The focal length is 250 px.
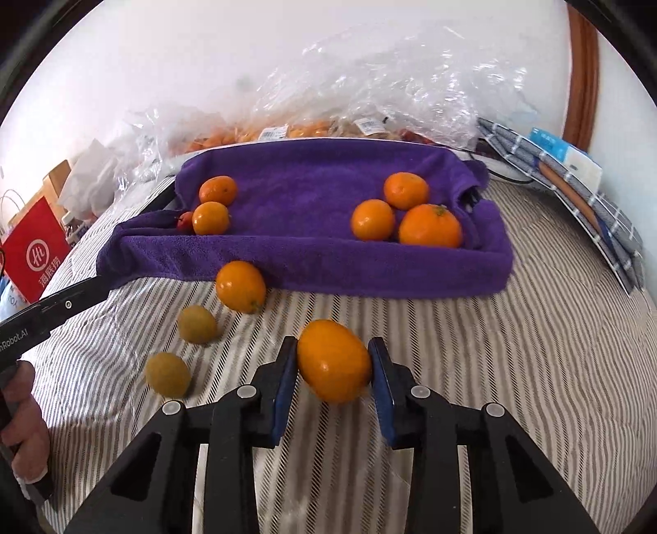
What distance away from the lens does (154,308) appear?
164 millimetres

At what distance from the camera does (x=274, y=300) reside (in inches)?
6.46

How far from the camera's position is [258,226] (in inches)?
8.34

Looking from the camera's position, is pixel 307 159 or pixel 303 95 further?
pixel 303 95

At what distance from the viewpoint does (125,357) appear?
13.2cm

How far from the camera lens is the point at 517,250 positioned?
0.616 feet

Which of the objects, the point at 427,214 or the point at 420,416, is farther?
the point at 427,214

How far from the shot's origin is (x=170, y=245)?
16.0cm

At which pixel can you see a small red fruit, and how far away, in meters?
(186, 221), 0.201 meters

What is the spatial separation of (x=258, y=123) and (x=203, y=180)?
7.46 inches

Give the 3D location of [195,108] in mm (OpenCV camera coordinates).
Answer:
(-247, -307, 327)

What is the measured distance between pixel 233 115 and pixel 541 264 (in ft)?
1.792

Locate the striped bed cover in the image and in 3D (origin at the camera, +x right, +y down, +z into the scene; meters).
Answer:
[513, 370], at (0.109, 0.055, 0.117)

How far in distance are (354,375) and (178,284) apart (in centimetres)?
16.1

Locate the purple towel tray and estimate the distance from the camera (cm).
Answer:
[312,263], 14.9 cm

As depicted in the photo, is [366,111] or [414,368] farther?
[366,111]

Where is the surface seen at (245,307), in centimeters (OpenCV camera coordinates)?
(-5.3, 1.7, 14.7)

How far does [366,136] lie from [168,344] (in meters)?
0.342

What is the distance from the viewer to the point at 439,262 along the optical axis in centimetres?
13.7

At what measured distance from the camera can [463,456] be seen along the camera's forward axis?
87 mm
